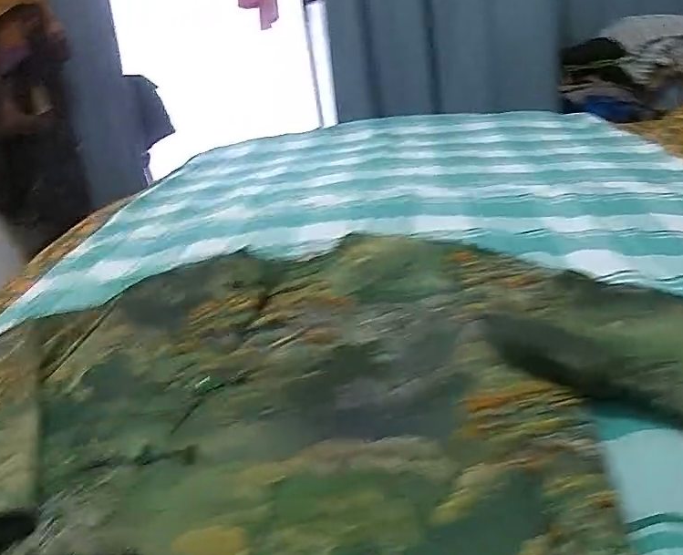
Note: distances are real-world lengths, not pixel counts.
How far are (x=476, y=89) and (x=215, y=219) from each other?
5.875 feet

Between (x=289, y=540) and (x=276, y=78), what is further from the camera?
(x=276, y=78)

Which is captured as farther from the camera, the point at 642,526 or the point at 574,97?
the point at 574,97

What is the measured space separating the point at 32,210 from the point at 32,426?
7.905 feet

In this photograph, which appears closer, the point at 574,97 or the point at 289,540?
the point at 289,540

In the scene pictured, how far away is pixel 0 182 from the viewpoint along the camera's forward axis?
2.25 metres

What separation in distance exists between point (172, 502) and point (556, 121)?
1659 millimetres

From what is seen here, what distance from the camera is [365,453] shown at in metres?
0.31

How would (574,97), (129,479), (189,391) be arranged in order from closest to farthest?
(129,479) < (189,391) < (574,97)

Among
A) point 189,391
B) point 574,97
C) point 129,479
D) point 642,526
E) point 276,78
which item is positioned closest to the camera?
point 642,526

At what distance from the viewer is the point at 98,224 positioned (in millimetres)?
1267

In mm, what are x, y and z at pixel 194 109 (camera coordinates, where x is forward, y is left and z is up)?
(3499, 967, 1143)

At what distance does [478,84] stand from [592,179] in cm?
161.1

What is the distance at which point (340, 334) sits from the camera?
47.6 cm

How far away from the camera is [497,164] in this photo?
1.16 metres

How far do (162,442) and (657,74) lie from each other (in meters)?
2.56

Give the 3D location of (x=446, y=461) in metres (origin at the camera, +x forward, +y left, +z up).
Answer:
(0.289, -0.057, -0.100)

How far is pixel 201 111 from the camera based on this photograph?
3508 mm

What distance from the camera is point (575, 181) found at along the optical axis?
3.189 ft

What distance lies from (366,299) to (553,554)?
0.35m

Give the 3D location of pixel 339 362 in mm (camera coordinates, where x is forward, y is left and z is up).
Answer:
(427, 1, -65)

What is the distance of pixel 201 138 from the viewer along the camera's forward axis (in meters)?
3.48

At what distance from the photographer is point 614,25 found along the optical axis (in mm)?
2322
